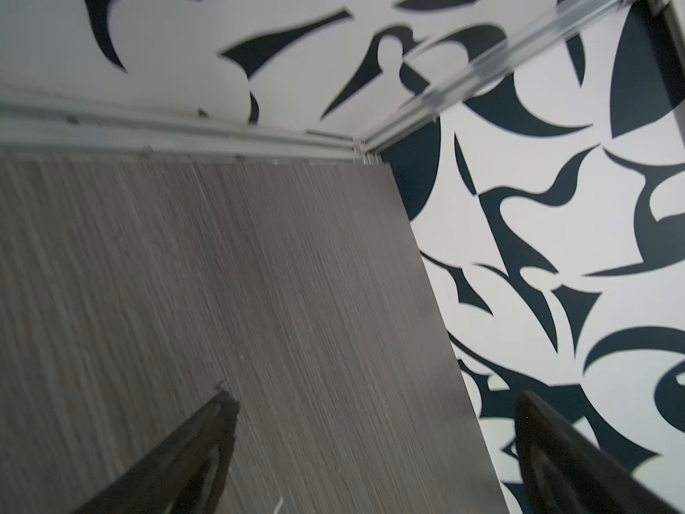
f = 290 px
closer to camera: the surface at x=273, y=295 or the surface at x=559, y=374?
Answer: Going with the surface at x=273, y=295.
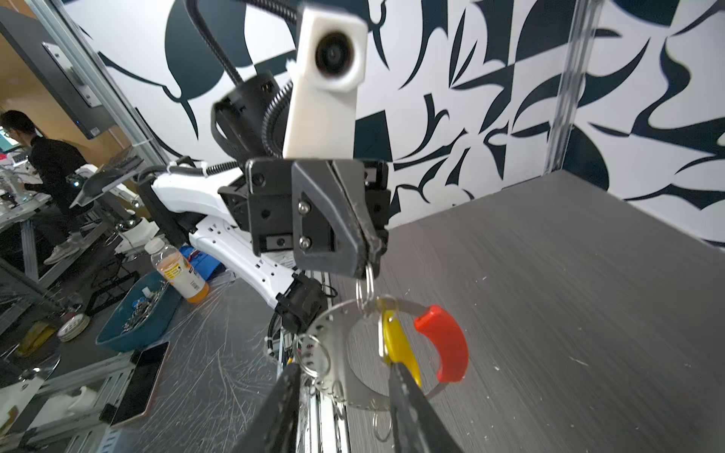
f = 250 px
closer to camera: the surface at x=417, y=128 or the surface at x=522, y=428?
Answer: Going with the surface at x=522, y=428.
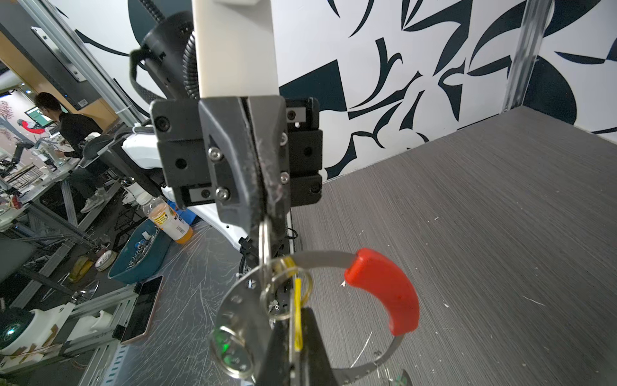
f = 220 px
closer to camera: the surface at x=502, y=356 or the surface at x=353, y=192?
Answer: Going with the surface at x=502, y=356.
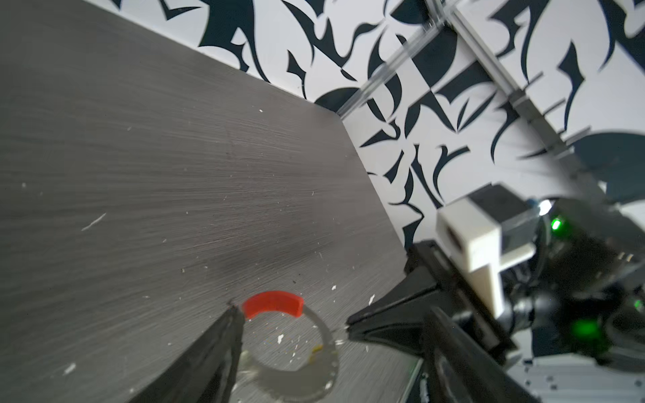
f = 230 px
closer to camera: the surface at x=537, y=289 or the surface at x=302, y=325?
Answer: Going with the surface at x=537, y=289.
